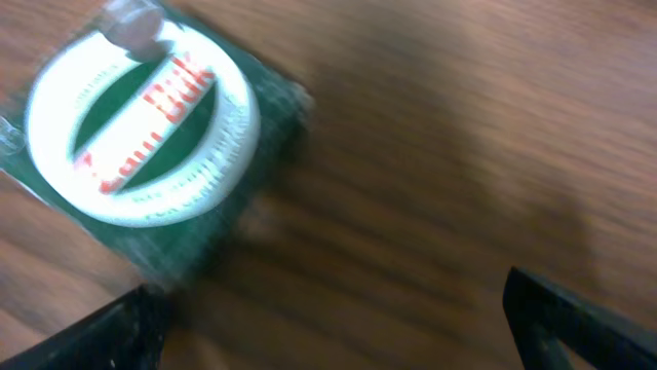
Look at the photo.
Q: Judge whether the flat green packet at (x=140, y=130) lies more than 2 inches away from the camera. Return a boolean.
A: True
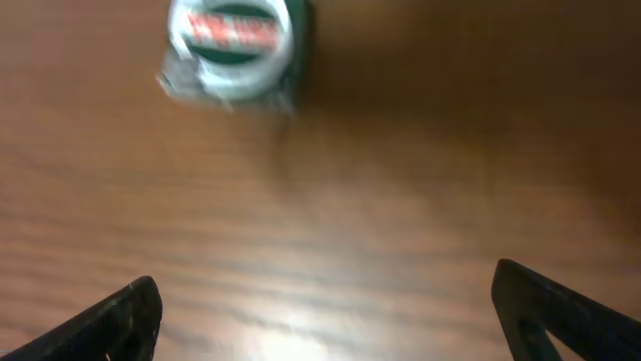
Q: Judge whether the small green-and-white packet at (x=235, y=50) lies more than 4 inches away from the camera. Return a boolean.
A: True
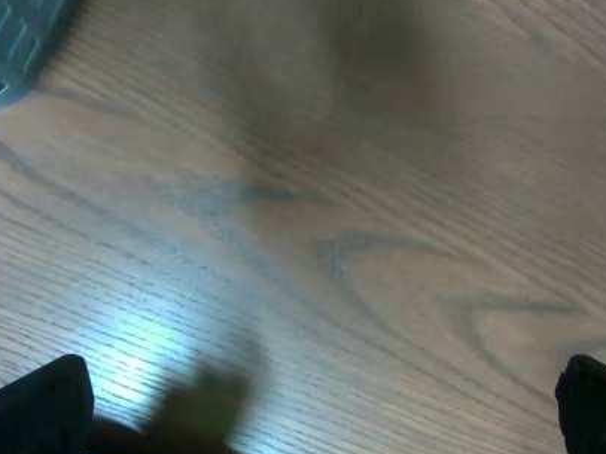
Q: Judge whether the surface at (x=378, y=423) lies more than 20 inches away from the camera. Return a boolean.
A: False
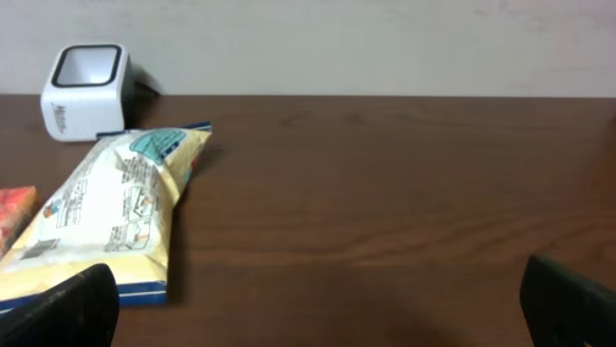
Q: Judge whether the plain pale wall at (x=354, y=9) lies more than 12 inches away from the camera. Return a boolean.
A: True
